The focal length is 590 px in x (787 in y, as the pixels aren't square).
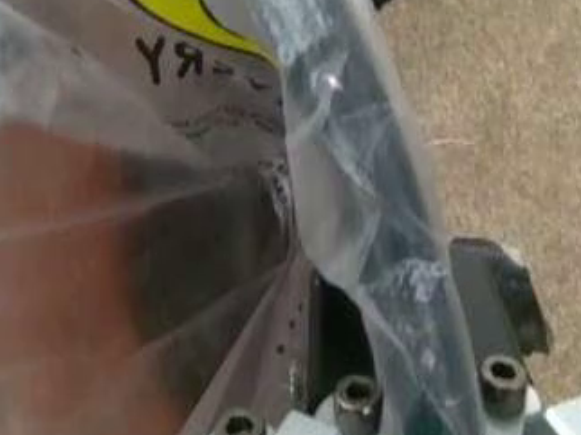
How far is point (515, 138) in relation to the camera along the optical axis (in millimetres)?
419

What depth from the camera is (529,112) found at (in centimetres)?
41.9

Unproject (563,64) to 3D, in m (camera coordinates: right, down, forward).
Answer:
(0.199, -0.084, 0.416)

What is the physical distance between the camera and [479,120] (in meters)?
0.439

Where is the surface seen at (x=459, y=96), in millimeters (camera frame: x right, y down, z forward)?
(132, -70, 453)

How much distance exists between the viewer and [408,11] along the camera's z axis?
1.637 ft

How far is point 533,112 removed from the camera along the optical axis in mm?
418

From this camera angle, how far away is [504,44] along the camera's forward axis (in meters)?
0.445

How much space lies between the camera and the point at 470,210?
1.382 ft

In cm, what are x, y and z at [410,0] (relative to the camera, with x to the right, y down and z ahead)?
(10.4, -13.9, 50.1)

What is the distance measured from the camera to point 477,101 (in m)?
0.444

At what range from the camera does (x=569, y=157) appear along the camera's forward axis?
0.395 m
